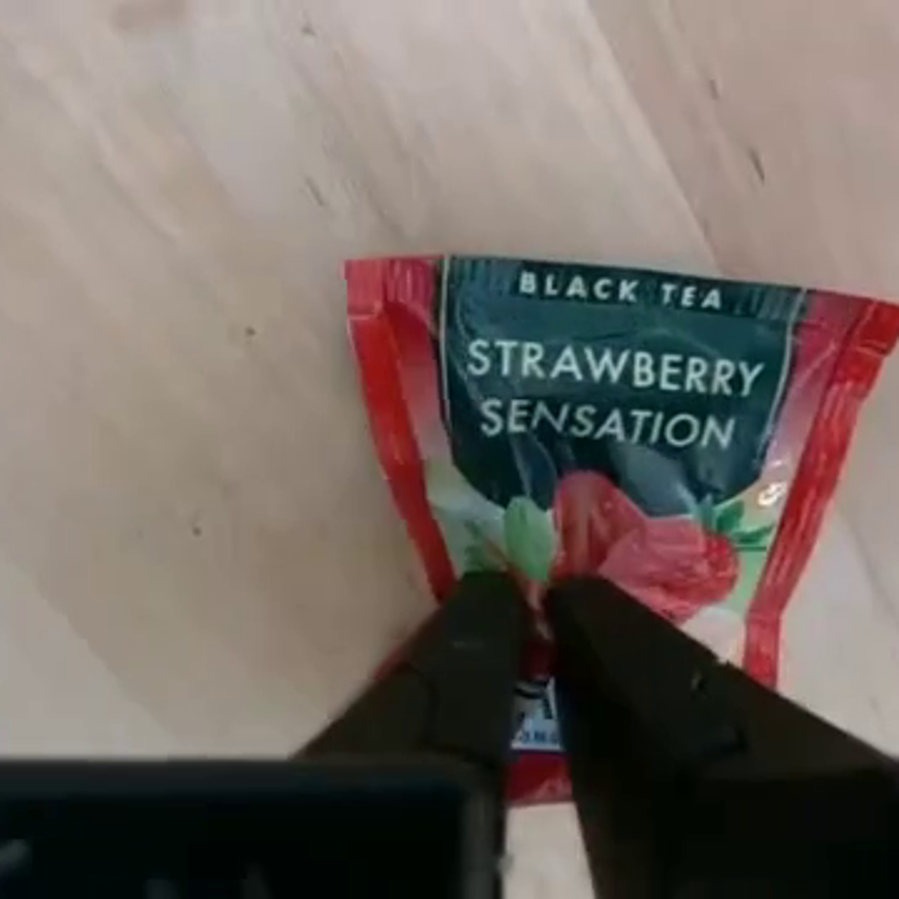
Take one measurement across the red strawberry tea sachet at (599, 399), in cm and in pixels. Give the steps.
True span: about 3.9 cm
Opposite edges: (551, 579), (634, 270)
Span in pixels = sqrt((634 - 551)^2 + (579 - 270)^2) = 320 px
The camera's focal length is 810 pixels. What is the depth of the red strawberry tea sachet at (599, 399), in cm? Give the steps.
Distance = focal length * true span / span in pixels = 810 * 3.9 / 320 = 9.9 cm
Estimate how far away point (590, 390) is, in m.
0.099
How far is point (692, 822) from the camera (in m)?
0.058
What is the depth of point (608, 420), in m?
0.099
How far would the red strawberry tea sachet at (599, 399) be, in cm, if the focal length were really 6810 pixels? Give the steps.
Distance = focal length * true span / span in pixels = 6810 * 3.9 / 320 = 83.0 cm
